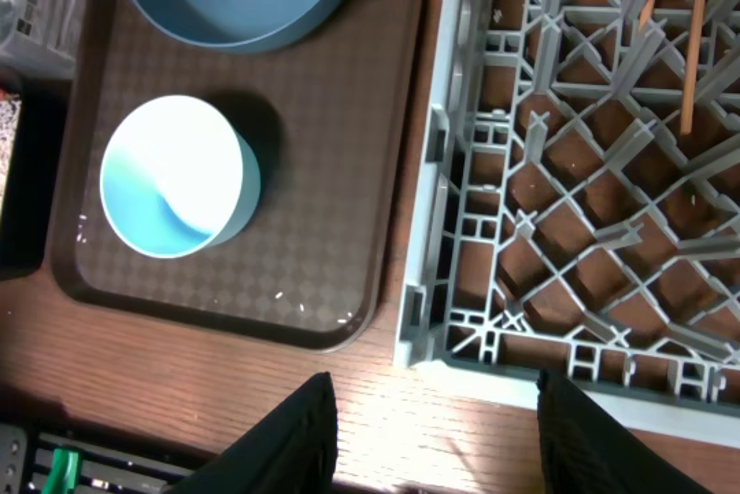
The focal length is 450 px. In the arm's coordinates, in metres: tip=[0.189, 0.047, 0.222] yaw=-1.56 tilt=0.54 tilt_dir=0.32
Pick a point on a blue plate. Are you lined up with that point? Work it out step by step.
Blue plate: pixel (241, 26)
Where the gripper would land: (484, 320)
Error right in the image ≈ -0.199 m
Error up in the image ≈ 0.237 m
Image right, in the arm's axes = (cos(yaw), sin(yaw)) = (cos(-1.56), sin(-1.56)) = (0.011, -1.000)
Image up, in the arm's axes = (-sin(yaw), cos(yaw)) = (1.000, 0.011)
Move = error right × image right + error up × image up = -0.199 × (0.011, -1.000) + 0.237 × (1.000, 0.011) = (0.235, 0.202) m
New position = tip + move = (0.189, 0.047) + (0.235, 0.202) = (0.424, 0.249) m
Distance to move = √(0.235² + 0.202²) = 0.310 m
Lined up (within 0.02 m)? 0.310 ≥ 0.02, so no
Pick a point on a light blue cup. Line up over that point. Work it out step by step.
Light blue cup: pixel (180, 179)
Where the gripper would land: (484, 320)
Error right in the image ≈ -0.250 m
Error up in the image ≈ 0.111 m
Image right, in the arm's axes = (cos(yaw), sin(yaw)) = (cos(-1.56), sin(-1.56)) = (0.011, -1.000)
Image up, in the arm's axes = (-sin(yaw), cos(yaw)) = (1.000, 0.011)
Move = error right × image right + error up × image up = -0.250 × (0.011, -1.000) + 0.111 × (1.000, 0.011) = (0.108, 0.251) m
New position = tip + move = (0.189, 0.047) + (0.108, 0.251) = (0.297, 0.298) m
Distance to move = √(0.108² + 0.251²) = 0.273 m
Lined up to begin with (within 0.02 m)? 0.273 ≥ 0.02, so no
